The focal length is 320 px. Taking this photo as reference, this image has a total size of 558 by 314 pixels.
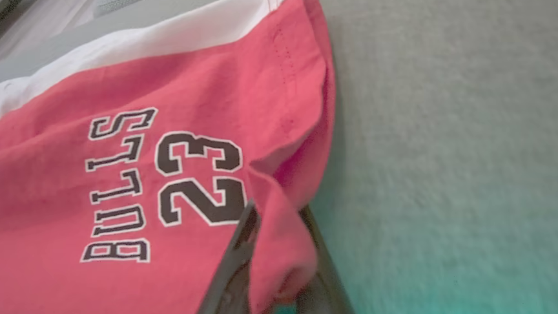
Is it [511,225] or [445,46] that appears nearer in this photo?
[511,225]

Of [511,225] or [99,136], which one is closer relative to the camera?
[511,225]

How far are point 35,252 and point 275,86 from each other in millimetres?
110

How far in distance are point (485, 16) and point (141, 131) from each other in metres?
0.144

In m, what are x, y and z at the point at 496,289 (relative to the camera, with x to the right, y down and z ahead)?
(0.051, 0.031, 0.073)

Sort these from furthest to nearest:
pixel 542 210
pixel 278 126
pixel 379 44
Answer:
pixel 379 44 > pixel 278 126 > pixel 542 210

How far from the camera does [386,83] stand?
0.120m

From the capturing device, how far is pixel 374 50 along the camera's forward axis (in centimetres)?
13.3

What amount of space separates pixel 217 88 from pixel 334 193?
0.069 metres

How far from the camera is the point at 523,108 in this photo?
97 mm

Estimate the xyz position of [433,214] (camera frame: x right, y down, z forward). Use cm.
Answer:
(4.3, 1.6, 8.7)

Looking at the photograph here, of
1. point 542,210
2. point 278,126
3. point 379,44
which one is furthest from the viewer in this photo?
point 379,44

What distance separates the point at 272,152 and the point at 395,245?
4.4 cm

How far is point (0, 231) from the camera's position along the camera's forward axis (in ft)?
0.417

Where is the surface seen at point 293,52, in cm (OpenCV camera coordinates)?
(0.5, -4.0, 12.4)

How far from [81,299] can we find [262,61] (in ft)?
0.349

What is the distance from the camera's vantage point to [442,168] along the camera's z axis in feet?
0.308

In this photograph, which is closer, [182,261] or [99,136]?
[182,261]

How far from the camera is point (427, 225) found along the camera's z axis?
0.086m

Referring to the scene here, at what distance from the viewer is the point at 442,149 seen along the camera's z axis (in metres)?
0.097

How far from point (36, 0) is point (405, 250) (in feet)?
10.335

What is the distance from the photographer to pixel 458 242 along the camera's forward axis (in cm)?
8.1

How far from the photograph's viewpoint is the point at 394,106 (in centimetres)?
11.2
